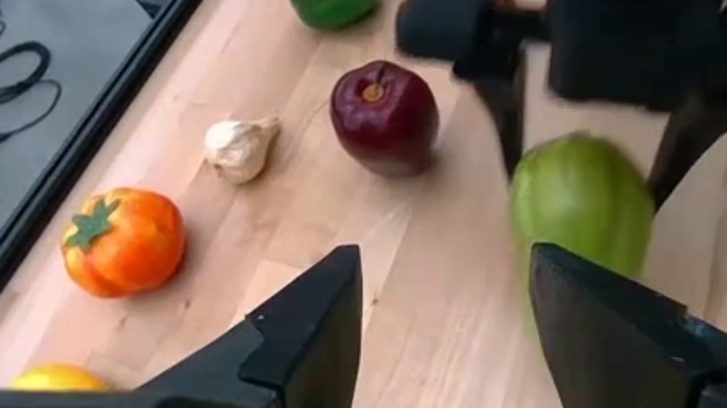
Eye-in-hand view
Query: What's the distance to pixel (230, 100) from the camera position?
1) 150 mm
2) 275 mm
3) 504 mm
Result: 3
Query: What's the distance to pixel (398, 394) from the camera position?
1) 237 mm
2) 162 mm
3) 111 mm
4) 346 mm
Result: 4
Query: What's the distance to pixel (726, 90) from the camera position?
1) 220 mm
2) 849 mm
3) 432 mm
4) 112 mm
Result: 1
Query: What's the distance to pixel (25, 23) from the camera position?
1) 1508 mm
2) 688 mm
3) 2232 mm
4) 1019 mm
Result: 3
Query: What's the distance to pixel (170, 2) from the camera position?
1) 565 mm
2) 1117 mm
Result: 1
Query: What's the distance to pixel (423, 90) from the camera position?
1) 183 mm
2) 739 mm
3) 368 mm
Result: 3
